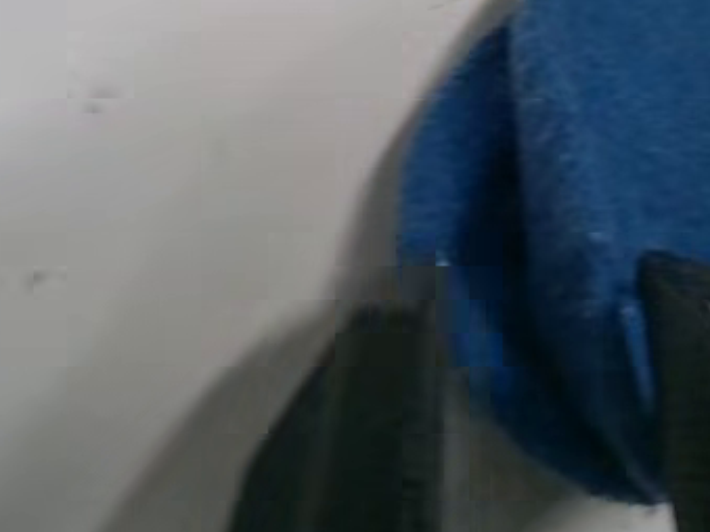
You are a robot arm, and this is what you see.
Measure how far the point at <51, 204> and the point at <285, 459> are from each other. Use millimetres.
60 mm
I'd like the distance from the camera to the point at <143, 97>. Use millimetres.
124 mm
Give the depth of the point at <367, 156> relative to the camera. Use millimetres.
130 mm
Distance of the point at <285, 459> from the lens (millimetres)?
69 mm
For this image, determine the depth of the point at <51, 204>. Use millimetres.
113 mm
